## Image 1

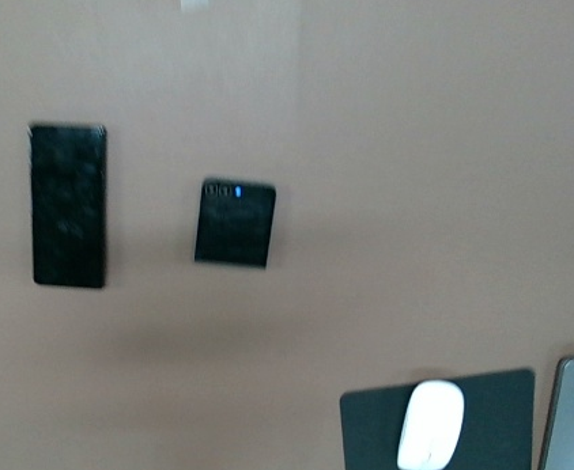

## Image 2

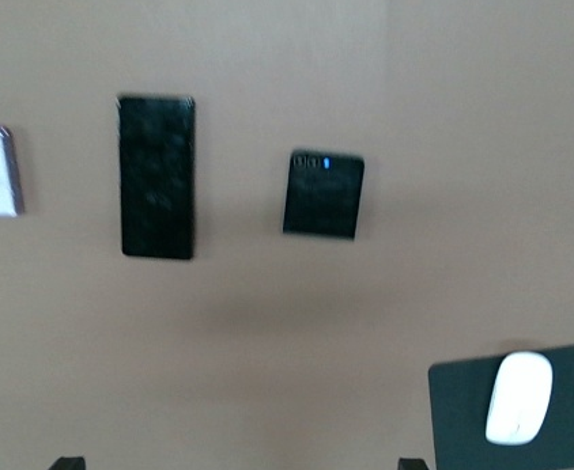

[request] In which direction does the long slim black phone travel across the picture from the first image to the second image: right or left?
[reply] right
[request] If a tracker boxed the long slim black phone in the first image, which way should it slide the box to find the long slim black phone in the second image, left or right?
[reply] right
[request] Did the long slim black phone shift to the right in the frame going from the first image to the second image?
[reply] yes
